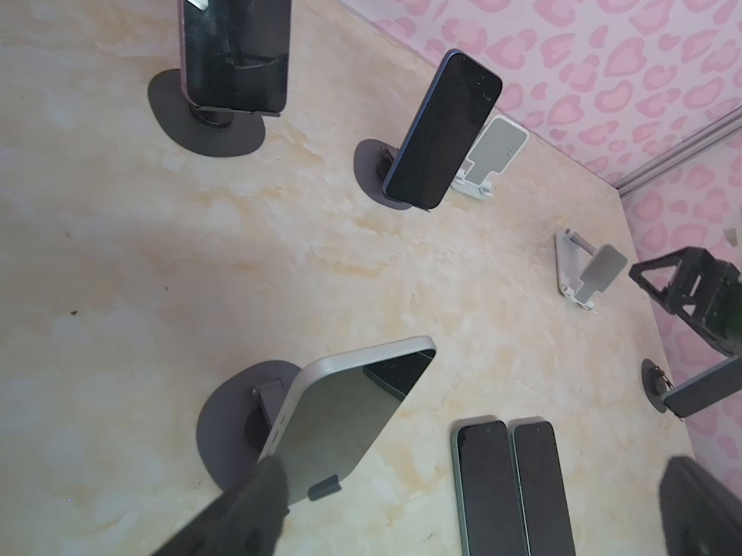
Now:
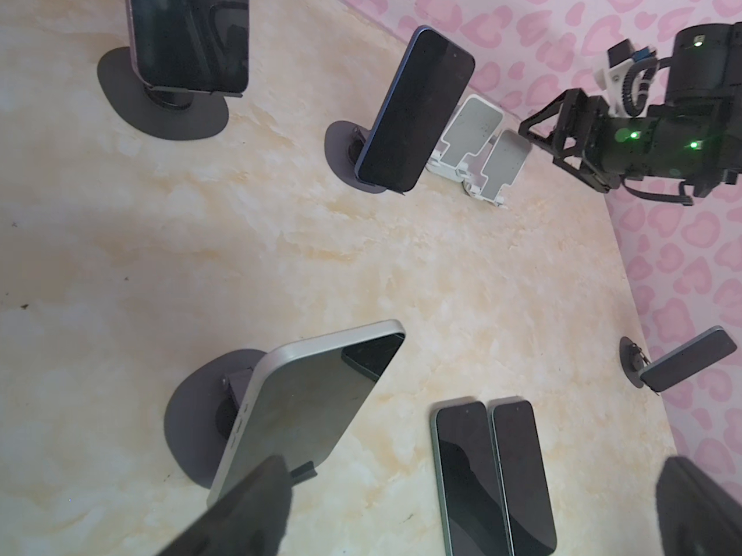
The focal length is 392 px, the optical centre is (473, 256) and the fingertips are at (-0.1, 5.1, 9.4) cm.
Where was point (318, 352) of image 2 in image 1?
[353, 366]
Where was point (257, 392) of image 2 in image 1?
[295, 404]
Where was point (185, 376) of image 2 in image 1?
[218, 385]
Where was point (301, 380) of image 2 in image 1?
[326, 392]
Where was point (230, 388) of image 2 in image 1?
[260, 398]
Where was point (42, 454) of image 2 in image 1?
[83, 457]
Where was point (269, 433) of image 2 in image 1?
[294, 445]
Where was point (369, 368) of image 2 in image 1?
[391, 383]
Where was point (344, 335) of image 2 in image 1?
[377, 350]
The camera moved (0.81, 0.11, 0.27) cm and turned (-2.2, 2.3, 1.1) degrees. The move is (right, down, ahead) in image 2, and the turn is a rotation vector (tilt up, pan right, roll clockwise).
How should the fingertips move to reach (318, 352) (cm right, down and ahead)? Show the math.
Same point in image 1: (353, 366)
Lens distortion: small
With the camera's turn undone = (353, 366) rotated by (2.2, -2.3, -1.1) degrees = (339, 354)
Parallax in x = 339 - 318 = 21 px
Pixels from centre = 339 - 473 = -134 px
Depth = (focal length · move right - pixels from centre · move ahead) / parallax = (392 · 0.81 - (-134) · 0.27) / 21 = (317.52 - (-36.18)) / 21 = 353.7 / 21 = 16.8 cm
Right of the camera ≈ -6.7 cm
Down from the camera ≈ 3.9 cm
From the fingertips = (right, down, depth) - fingertips = (-6.7, 3.9, 16.8) - (-0.1, 5.1, 9.4) = (-6.6, -1.2, 7.4) cm
Between the fingers? no
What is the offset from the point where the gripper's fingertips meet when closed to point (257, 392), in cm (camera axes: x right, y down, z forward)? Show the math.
Same point in image 1: (295, 404)
Lens distortion: small
With the camera's turn undone = (295, 404) rotated by (2.2, -2.3, -1.1) degrees = (281, 393)
Parallax in x = 281 - 257 = 24 px
Pixels from centre = 281 - 473 = -192 px
Depth = (focal length · move right - pixels from centre · move ahead) / parallax = (392 · 0.81 - (-192) · 0.27) / 24 = (317.52 - (-51.84)) / 24 = 369.36 / 24 = 15.4 cm
Right of the camera ≈ -8.5 cm
Down from the camera ≈ 5.0 cm
From the fingertips = (right, down, depth) - fingertips = (-8.5, 5.0, 15.4) - (-0.1, 5.1, 9.4) = (-8.4, -0.1, 6.0) cm
Between the fingers? no
